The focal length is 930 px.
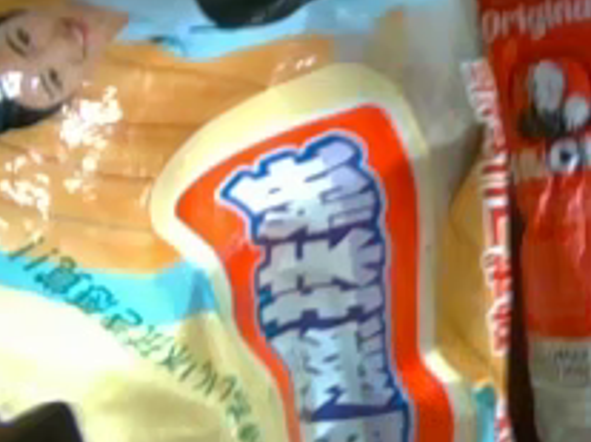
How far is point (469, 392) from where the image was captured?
14.3cm

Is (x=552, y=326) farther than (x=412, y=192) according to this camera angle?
Yes

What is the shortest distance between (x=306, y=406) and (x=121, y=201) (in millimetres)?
44

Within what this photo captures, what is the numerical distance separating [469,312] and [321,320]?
2.8cm

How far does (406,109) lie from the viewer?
0.15 metres

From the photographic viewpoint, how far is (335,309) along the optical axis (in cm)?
15.9

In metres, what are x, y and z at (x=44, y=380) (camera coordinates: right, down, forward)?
(-0.044, 0.029, 0.192)

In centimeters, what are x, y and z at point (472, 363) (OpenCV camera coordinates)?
(2.7, 2.2, 14.2)

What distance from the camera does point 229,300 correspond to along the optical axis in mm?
171

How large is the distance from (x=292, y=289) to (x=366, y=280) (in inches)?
0.53

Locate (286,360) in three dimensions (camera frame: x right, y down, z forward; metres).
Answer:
(0.000, 0.023, 0.165)

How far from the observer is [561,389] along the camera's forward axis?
0.604 feet

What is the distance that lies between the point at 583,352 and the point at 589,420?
0.047 feet

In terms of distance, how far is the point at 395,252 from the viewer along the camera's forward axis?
0.15m

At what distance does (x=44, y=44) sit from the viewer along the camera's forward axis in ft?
0.50

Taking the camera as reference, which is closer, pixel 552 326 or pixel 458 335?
pixel 458 335

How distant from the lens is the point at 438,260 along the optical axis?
0.486 feet

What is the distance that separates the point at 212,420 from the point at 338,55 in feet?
0.27

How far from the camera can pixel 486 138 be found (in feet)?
0.48
